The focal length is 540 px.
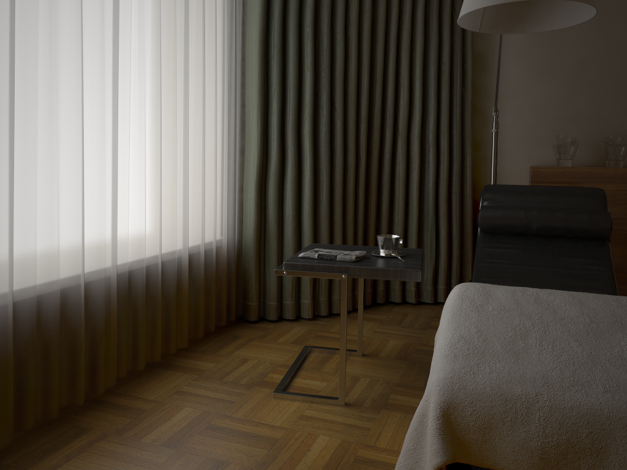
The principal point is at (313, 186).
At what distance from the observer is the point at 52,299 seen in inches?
69.7

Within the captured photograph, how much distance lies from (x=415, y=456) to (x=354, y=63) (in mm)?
2255

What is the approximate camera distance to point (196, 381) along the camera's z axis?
2.20 meters

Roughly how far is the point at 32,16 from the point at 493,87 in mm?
2888

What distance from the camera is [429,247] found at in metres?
3.42

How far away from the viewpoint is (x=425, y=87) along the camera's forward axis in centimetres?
341

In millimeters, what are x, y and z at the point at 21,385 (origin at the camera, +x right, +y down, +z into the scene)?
(-919, 627, 1699)

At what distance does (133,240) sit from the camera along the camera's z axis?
218cm

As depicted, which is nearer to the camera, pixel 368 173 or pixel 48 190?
pixel 48 190

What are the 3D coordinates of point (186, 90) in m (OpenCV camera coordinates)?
(-0.57, -0.43, 2.43)

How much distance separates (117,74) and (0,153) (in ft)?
1.94

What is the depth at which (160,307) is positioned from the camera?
2.29m

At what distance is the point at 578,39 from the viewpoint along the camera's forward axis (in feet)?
11.4

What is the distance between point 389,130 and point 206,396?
1909 mm

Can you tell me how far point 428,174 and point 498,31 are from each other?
4.67 ft

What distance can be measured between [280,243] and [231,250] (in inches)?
12.1

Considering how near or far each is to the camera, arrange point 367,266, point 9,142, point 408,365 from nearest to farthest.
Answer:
1. point 9,142
2. point 367,266
3. point 408,365

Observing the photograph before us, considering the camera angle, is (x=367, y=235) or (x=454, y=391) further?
(x=367, y=235)

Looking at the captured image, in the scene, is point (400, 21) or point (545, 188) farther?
point (400, 21)

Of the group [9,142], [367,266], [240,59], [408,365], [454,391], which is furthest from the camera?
[240,59]

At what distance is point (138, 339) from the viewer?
220 centimetres

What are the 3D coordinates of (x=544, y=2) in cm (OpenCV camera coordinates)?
(86, -69, 202)

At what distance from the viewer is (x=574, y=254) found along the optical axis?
2.41 m
